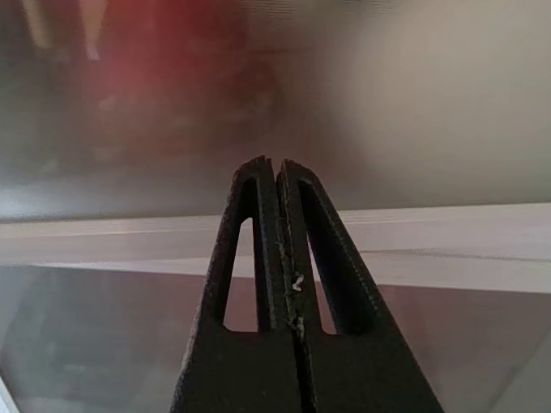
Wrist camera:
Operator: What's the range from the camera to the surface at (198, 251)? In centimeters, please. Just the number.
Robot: 36
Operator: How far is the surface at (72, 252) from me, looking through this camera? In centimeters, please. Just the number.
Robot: 36
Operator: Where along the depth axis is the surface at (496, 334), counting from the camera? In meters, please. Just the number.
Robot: 0.43
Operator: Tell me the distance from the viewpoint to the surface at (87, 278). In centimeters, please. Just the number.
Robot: 39
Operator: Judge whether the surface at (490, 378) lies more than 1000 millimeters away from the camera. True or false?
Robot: False.
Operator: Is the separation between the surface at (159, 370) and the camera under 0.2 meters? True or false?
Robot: False.
